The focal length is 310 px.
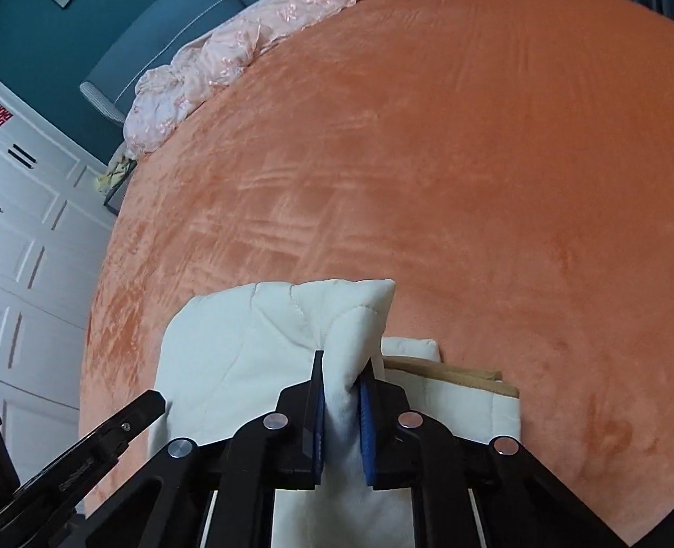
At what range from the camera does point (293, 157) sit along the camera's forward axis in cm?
45.5

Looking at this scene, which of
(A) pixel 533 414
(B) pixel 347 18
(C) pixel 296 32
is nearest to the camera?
(A) pixel 533 414

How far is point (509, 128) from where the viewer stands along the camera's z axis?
278 millimetres

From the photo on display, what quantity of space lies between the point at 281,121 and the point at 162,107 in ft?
3.100

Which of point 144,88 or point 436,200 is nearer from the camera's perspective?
point 436,200

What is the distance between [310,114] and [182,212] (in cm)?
33.3

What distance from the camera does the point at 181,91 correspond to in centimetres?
103.3

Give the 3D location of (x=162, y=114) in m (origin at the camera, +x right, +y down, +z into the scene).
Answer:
(-0.768, -0.705, 1.065)

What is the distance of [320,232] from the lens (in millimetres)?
347

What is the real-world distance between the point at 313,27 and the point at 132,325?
1.126 m

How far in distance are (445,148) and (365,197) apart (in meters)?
0.108

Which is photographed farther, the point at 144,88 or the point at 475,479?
the point at 144,88

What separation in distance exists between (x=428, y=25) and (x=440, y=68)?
24.9cm

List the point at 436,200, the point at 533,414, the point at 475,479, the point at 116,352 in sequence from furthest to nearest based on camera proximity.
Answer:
the point at 116,352 > the point at 436,200 > the point at 533,414 > the point at 475,479

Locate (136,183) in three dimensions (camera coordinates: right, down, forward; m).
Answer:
(-0.812, -0.371, 1.023)

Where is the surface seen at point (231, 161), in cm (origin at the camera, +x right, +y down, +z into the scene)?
(-21.5, -22.9, 57.6)

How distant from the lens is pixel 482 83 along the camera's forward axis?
0.332m

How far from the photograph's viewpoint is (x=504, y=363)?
19.3 centimetres

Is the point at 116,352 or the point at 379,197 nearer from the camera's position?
the point at 379,197

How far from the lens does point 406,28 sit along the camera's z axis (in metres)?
0.531

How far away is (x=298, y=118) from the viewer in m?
0.516

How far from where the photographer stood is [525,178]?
0.804ft

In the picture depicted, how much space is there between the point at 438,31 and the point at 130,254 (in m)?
0.892
